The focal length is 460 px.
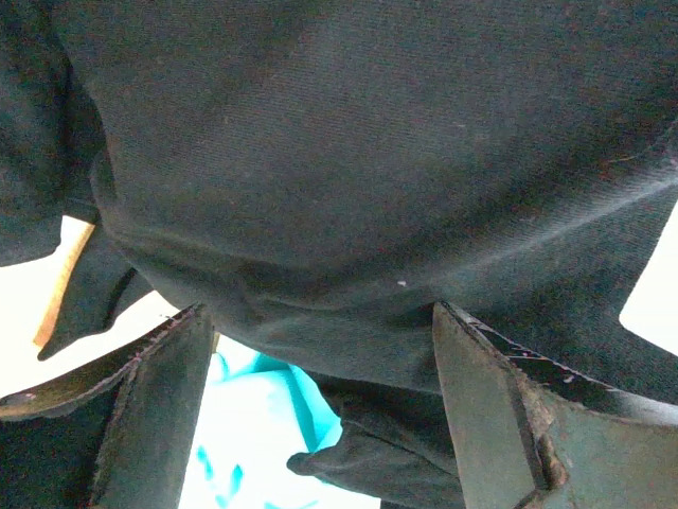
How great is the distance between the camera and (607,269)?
113 mm

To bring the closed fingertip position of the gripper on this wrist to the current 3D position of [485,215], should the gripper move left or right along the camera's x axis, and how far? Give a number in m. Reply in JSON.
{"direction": "right", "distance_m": 0.041}

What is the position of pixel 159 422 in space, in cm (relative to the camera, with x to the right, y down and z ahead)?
(-3.9, 3.6, 9.7)

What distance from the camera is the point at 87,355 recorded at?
221mm

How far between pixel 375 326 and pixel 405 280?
0.03 m

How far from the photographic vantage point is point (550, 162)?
3.92 inches

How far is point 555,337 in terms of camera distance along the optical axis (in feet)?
0.42

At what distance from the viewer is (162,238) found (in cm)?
16.1

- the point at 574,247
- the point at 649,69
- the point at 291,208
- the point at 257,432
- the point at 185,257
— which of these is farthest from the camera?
the point at 257,432

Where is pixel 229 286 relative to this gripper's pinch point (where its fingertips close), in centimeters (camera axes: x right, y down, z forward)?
(-3.4, -0.8, 1.5)

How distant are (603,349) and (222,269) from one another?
0.391 feet

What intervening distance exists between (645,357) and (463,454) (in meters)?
0.05

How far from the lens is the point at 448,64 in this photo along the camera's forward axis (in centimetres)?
10.0

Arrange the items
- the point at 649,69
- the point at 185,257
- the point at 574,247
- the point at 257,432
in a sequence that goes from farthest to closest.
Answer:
1. the point at 257,432
2. the point at 185,257
3. the point at 574,247
4. the point at 649,69

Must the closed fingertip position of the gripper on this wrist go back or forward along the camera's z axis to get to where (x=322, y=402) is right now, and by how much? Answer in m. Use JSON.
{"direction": "forward", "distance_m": 0.107}

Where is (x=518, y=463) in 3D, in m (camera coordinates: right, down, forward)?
(0.034, 0.040, 0.087)

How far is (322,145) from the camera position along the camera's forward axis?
119 mm

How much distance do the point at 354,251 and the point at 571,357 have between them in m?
0.07

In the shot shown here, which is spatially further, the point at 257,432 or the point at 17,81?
the point at 257,432

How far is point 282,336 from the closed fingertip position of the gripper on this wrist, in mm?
21

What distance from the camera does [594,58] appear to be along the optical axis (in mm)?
88

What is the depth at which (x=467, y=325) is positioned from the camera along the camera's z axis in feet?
0.40

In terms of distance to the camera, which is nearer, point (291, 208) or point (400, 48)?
point (400, 48)

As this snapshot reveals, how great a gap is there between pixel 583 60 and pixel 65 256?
22.2 cm

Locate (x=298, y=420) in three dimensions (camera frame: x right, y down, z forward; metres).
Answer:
(-0.023, 0.092, 0.253)

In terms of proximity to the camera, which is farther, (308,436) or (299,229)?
(308,436)

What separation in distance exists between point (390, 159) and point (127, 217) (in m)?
0.10
